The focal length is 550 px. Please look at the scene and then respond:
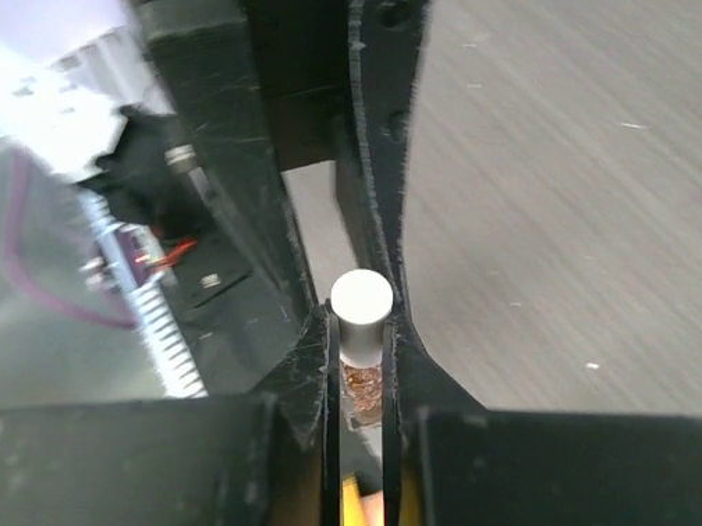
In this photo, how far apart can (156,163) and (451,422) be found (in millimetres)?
454

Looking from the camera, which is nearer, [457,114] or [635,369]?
[635,369]

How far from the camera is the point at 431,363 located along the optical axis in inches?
3.93

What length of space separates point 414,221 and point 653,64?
290 millimetres

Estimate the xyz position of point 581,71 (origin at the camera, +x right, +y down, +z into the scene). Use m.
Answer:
(0.235, -0.195, 0.539)

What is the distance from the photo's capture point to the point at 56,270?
0.587 m

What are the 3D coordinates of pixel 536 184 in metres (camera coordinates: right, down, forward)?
(0.176, -0.074, 0.506)

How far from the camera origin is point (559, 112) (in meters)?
0.528

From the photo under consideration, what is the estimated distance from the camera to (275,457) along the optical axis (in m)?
0.045

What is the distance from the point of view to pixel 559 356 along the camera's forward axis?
44.6 cm

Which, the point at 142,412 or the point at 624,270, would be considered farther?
the point at 624,270

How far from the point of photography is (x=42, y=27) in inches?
26.10

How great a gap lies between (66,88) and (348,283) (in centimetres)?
37.0

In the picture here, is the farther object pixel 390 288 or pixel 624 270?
pixel 624 270

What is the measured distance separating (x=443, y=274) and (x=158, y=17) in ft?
1.326

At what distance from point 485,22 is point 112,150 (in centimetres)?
40.8

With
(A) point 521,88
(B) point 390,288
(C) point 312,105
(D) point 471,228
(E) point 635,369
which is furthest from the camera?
(A) point 521,88

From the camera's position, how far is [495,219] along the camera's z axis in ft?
1.648

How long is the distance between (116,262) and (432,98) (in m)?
0.369

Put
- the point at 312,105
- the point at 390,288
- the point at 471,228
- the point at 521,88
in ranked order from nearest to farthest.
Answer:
1. the point at 390,288
2. the point at 312,105
3. the point at 471,228
4. the point at 521,88

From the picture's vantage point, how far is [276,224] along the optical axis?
15.4 centimetres

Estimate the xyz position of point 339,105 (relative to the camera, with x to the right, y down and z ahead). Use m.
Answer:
(-0.004, -0.050, 0.174)

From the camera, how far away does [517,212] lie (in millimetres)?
500
